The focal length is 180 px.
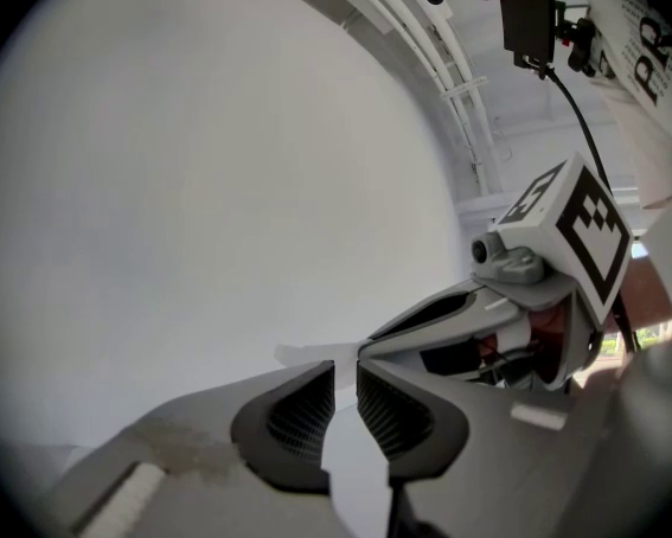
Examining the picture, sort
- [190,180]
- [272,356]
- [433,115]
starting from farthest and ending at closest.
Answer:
[433,115] → [272,356] → [190,180]

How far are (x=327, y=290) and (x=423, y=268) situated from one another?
2.136 ft

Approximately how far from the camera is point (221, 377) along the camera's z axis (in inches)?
11.17

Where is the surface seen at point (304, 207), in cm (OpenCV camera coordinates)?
(-7.8, -14.9, 42.0)

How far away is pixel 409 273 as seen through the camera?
780 millimetres

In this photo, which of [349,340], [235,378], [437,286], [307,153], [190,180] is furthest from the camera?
[437,286]

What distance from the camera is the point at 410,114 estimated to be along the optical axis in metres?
0.940

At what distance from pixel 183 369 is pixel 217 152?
417mm

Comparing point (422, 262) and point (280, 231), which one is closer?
point (280, 231)

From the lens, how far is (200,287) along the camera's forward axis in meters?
0.274

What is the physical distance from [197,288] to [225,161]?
25.2cm

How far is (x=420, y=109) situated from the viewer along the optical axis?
3.618 feet

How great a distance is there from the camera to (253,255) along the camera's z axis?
1.116 ft

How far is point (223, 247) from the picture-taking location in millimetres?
301

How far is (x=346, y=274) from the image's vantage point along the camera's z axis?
51.2 cm

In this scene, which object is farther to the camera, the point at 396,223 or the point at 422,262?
the point at 422,262

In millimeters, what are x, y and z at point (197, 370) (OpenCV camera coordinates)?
(-255, 187, 256)

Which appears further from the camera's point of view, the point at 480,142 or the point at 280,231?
the point at 480,142

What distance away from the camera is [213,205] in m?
0.286

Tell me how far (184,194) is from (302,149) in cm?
30.5

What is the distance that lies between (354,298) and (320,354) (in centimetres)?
19.3

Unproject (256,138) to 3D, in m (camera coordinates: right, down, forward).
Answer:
(-0.181, -0.297, 0.332)

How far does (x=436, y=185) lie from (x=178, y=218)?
144.6 cm
